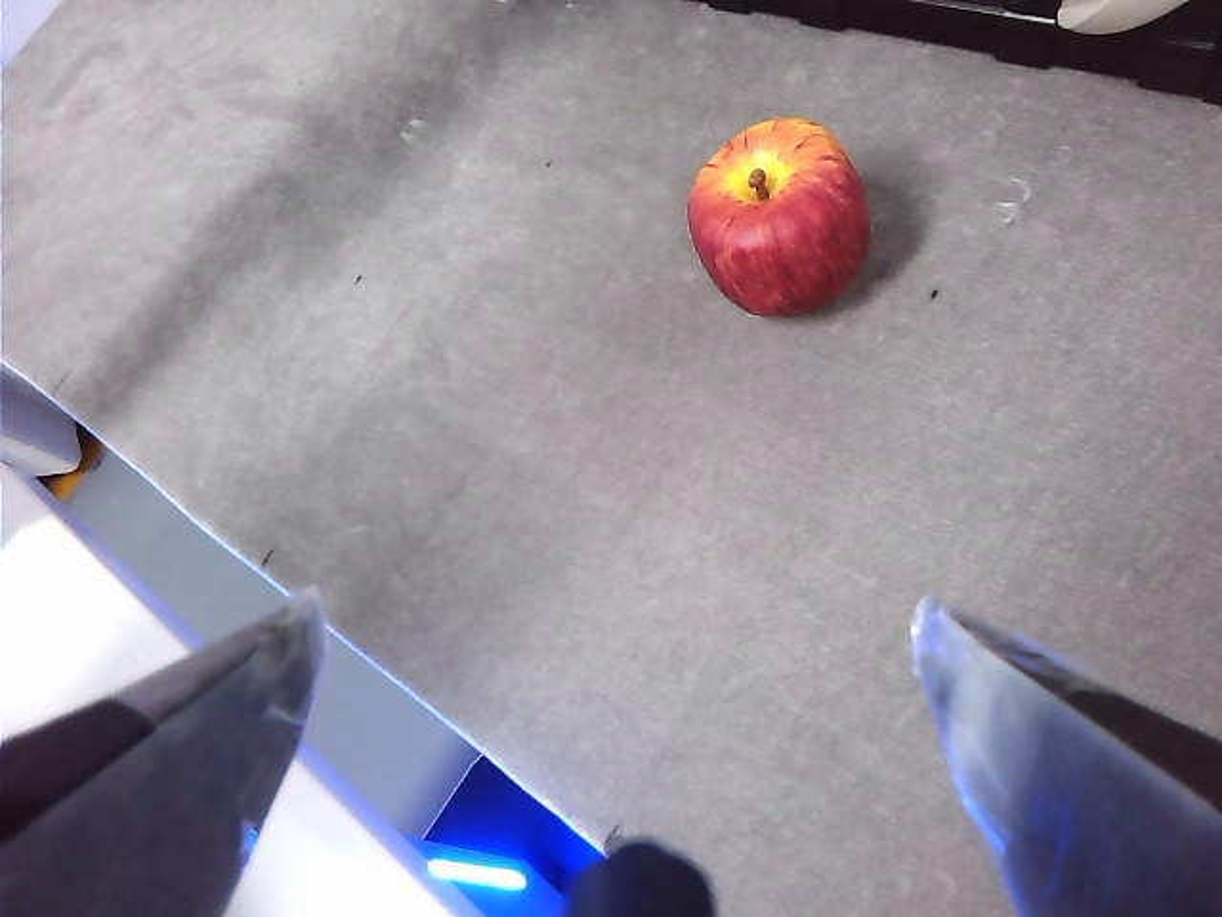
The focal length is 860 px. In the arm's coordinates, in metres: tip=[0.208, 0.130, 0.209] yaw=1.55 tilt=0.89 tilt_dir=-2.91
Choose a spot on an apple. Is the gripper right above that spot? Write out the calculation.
Apple: at (778, 214)
Spot straight below the gripper: (788, 781)
Error right in the picture ≈ 0.021 m
Error up in the picture ≈ 0.188 m
Picture right, in the arm's axes = (cos(yaw), sin(yaw)) = (cos(1.55), sin(1.55)) = (0.021, 1.000)
Picture up, in the arm's axes = (-sin(yaw), cos(yaw)) = (-1.000, 0.021)
Move = error right × picture right + error up × picture up = 0.021 × (0.021, 1.000) + 0.188 × (-1.000, 0.021) = (-0.188, 0.025) m
Target = tip + move = (0.208, 0.130) + (-0.188, 0.025) = (0.020, 0.155) m
Length of the move = √((-0.188)² + 0.025²) = 0.190 m
Lined up (within 0.02 m)? 0.190 ≥ 0.02, so no
